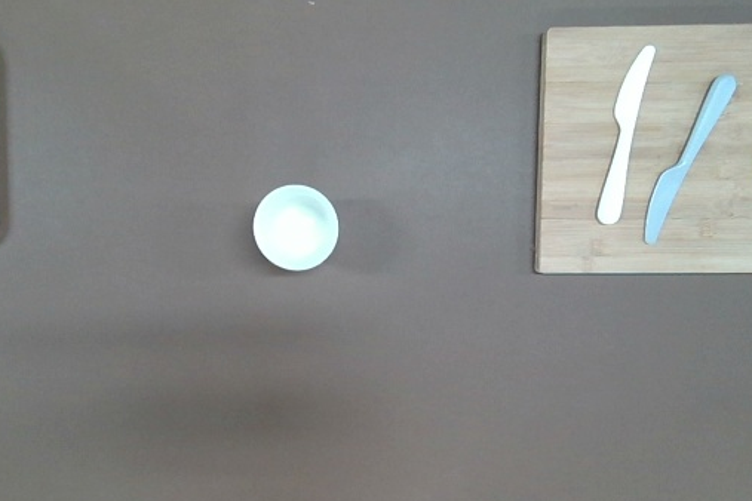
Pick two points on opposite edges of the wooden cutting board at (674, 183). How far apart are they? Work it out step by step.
Physical size: about 23.7 cm
Edges: (674, 27), (674, 271)
Apparent size = 271 - 27 = 244 px
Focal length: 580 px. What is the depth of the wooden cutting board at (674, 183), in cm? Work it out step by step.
Depth = focal length * physical size / apparent size = 580 * 23.7 / 244 = 56.3 cm
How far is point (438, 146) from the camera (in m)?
0.581
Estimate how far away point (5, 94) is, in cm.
58.6
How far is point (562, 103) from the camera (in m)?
0.560
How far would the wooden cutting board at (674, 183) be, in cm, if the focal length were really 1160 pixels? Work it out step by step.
Depth = focal length * physical size / apparent size = 1160 * 23.7 / 244 = 112.7 cm
